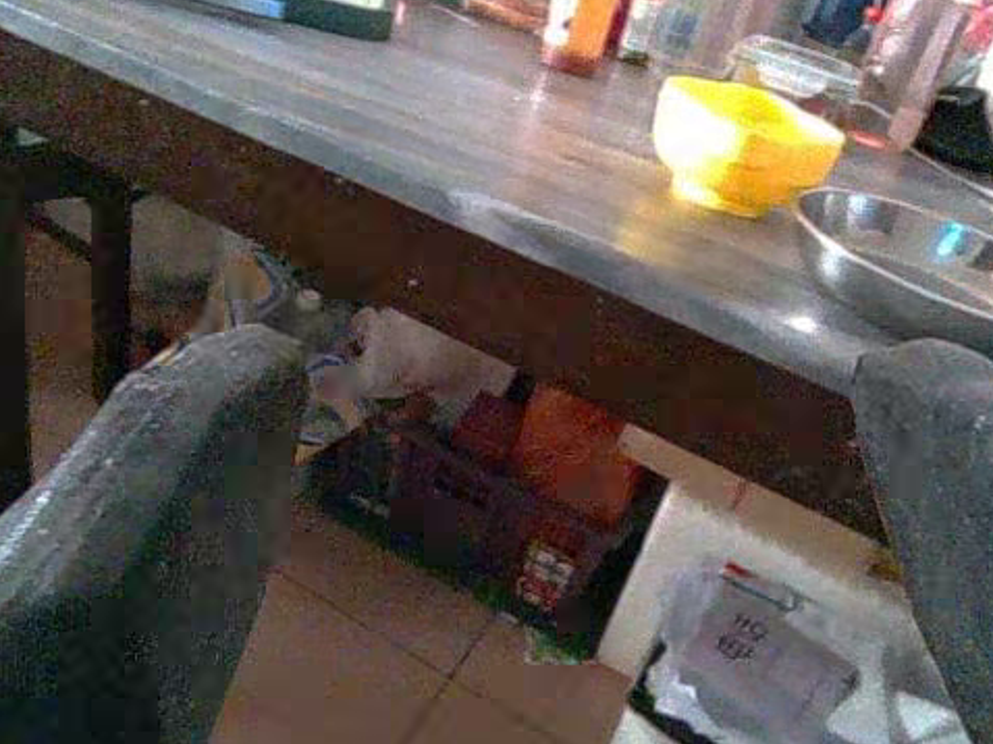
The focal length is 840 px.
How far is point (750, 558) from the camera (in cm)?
91.0
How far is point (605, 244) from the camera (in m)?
0.38
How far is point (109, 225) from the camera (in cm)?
108.2
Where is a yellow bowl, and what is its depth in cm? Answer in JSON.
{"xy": [742, 150], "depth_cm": 43.0}
